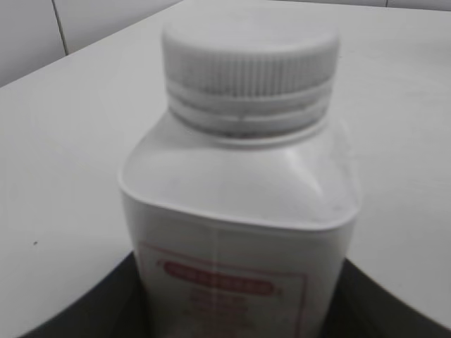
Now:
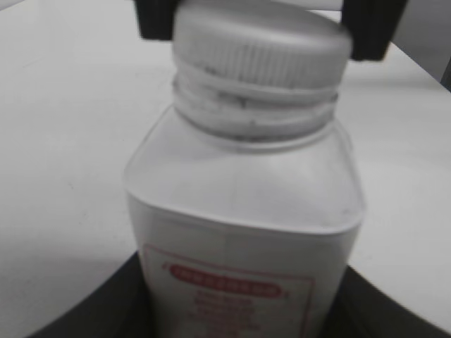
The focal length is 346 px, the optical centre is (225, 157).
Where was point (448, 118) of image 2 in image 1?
out of view
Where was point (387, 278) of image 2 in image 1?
out of view
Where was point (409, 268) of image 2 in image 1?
out of view
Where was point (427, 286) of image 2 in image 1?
out of view
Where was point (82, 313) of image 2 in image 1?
on the gripper
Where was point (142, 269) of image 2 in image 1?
on the gripper
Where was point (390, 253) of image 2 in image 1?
out of view
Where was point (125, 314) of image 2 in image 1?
on the gripper
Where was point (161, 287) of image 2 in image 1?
on the gripper
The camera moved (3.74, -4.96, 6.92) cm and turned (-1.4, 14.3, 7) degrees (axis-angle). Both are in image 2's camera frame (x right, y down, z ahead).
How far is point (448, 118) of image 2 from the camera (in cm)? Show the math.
In image 1: out of view, so can't triangulate
Depth by eye: about 28.2 cm
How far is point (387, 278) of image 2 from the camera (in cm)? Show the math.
In image 1: out of view, so can't triangulate
Depth by eye: about 15.7 cm
